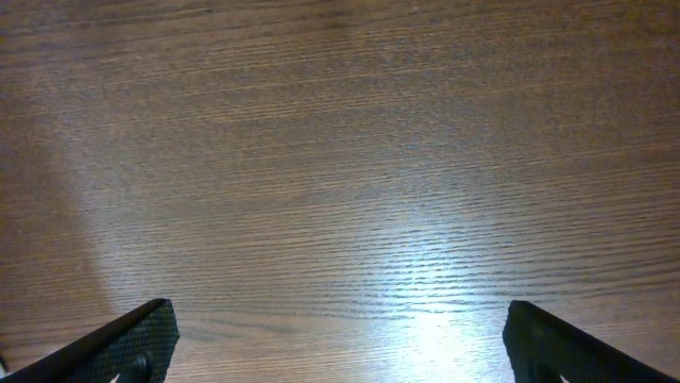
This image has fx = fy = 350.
| camera depth of the spot at pixel <133, 203> | 187mm |
| range the spot at pixel <401, 95> to the spot at pixel <64, 362> | 156mm |
| measured depth of the spot at pixel <222, 183> | 184mm |
| d(the spot at pixel <133, 203>, the spot at pixel <222, 183>) | 51mm |
| the spot at pixel <648, 356> to the spot at pixel <326, 136> dist | 268mm |
| the spot at pixel <648, 356> behind the spot at pixel <64, 362> (depth) | 175mm |
| the spot at pixel <391, 179> camera depth | 185mm |
| distance from camera to the spot at pixel <401, 95> | 170mm |
